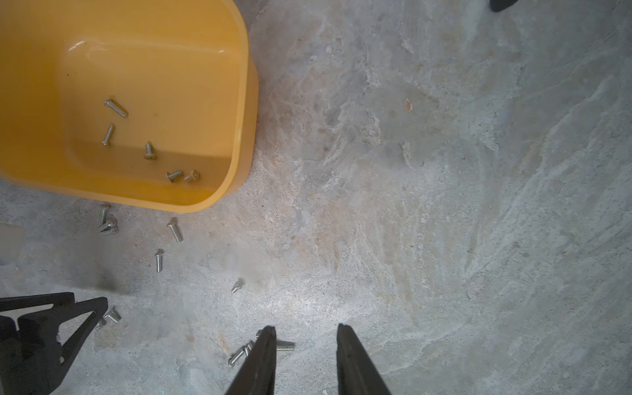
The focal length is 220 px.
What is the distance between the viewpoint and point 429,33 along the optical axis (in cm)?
21.0

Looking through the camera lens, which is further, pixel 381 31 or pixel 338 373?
pixel 381 31

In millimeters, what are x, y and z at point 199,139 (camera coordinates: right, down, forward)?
(-116, -71, 243)

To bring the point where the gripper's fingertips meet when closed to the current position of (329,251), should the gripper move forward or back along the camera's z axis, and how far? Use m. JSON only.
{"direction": "forward", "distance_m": 0.146}

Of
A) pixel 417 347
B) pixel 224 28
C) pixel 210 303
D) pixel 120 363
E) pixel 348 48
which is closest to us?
pixel 224 28

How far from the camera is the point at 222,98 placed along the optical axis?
9.28 inches

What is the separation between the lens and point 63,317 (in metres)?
0.22

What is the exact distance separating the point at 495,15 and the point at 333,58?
0.15 meters

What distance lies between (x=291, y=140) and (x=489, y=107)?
19.3cm

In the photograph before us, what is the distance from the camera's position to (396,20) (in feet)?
0.70

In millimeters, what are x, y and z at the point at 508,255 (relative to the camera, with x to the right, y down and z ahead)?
(203, 43, 222)

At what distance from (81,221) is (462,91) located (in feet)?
1.47

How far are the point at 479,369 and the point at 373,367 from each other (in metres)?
0.26

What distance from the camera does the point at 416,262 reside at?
0.763 ft

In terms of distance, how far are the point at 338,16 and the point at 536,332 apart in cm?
35.8

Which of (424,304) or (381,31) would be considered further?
(424,304)

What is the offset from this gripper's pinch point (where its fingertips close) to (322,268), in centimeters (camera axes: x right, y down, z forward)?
(1.7, 1.1, 14.9)

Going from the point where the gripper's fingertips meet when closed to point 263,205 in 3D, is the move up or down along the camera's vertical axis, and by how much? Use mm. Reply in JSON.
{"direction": "up", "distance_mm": 54}

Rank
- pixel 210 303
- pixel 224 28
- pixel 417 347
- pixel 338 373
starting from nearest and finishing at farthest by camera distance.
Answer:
pixel 338 373
pixel 224 28
pixel 417 347
pixel 210 303

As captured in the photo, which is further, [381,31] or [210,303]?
[210,303]

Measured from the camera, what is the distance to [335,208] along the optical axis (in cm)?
23.6

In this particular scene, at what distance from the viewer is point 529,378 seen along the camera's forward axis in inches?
9.12

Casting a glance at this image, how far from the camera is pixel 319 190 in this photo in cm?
23.6

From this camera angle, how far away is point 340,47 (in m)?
0.22

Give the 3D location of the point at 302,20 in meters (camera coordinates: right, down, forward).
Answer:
(-0.004, -0.176, 0.222)

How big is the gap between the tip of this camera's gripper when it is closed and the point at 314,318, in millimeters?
168

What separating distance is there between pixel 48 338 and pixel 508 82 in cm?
48.3
